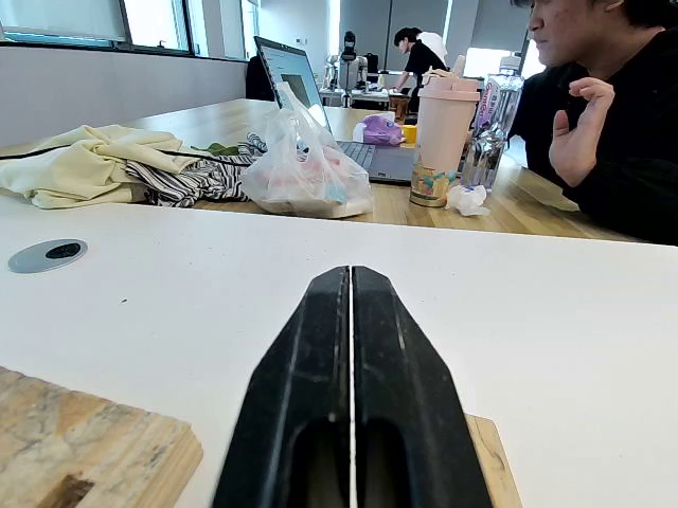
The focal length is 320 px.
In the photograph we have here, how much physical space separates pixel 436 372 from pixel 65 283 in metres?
0.33

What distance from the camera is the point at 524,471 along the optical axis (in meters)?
0.16

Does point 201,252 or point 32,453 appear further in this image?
point 201,252

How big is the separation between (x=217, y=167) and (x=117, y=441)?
1.567 feet

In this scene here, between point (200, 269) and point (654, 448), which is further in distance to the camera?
point (200, 269)

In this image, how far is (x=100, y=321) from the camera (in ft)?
0.76

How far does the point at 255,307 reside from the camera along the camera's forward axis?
10.23 inches

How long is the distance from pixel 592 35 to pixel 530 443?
71.5 cm

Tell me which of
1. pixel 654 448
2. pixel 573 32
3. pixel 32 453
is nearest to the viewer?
pixel 32 453

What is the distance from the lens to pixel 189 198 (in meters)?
0.46

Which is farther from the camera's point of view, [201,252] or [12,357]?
[201,252]

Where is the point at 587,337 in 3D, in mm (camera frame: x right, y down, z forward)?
(193, 57, 256)

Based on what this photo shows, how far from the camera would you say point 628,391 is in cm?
21.1

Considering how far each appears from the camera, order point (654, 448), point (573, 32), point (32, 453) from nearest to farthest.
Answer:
point (32, 453)
point (654, 448)
point (573, 32)

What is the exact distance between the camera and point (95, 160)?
0.40 metres

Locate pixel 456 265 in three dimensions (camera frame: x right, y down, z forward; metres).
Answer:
(0.119, -0.001, 0.345)

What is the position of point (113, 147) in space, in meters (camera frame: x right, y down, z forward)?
(-0.299, -0.153, 0.416)

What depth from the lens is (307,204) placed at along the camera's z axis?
42.9 cm

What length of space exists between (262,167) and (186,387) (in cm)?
33.2

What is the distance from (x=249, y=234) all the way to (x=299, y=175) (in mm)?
113

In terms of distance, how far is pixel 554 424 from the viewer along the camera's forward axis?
18.6 cm

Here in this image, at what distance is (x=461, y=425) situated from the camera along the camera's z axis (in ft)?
0.18

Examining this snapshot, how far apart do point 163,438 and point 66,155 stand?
0.40m
